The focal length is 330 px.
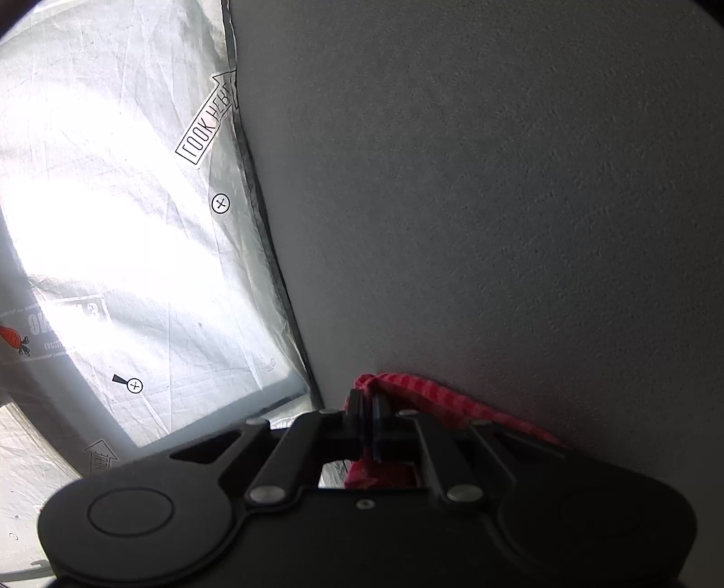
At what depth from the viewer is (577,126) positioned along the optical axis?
0.074 m

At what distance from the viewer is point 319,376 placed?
54.2 cm

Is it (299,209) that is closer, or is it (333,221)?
(333,221)

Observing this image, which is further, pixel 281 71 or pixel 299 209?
pixel 299 209

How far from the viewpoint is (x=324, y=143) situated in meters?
0.211

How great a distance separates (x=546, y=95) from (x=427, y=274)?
0.111 m

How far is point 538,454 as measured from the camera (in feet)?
0.233

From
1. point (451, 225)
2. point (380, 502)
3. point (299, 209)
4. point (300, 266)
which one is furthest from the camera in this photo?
point (300, 266)

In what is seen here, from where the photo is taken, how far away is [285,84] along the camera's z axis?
0.735ft

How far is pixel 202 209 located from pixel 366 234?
319mm

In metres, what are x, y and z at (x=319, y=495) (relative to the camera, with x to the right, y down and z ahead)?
(-0.009, 0.034, 0.056)

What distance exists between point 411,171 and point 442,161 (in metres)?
0.023

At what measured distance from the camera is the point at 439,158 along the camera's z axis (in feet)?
0.430

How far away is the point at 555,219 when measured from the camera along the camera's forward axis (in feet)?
0.316

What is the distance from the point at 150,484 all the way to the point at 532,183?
0.134 metres

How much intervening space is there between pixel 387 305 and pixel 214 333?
353 millimetres

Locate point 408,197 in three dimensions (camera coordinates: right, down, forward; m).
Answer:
(0.020, -0.057, 0.161)

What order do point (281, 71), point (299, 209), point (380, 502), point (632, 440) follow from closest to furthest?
point (380, 502) < point (632, 440) < point (281, 71) < point (299, 209)

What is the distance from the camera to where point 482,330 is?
0.153m

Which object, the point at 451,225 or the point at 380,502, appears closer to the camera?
the point at 380,502

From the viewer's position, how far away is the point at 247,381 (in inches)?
21.36

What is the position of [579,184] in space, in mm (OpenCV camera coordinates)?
(64, -39, 83)

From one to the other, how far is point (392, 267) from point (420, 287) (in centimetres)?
2.7
